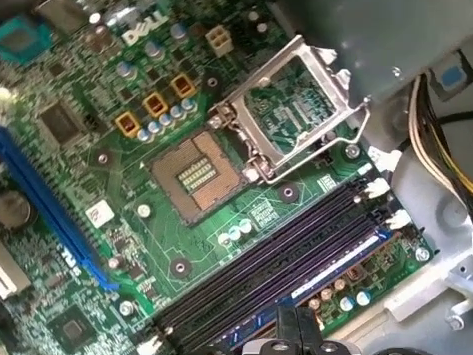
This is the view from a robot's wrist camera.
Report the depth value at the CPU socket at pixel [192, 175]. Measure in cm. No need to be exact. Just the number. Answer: 22
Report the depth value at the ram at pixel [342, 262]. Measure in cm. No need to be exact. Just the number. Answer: 20
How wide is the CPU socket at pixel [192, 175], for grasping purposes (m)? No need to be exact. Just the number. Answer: 0.04
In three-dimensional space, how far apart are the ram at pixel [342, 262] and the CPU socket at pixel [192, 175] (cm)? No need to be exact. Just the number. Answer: 9
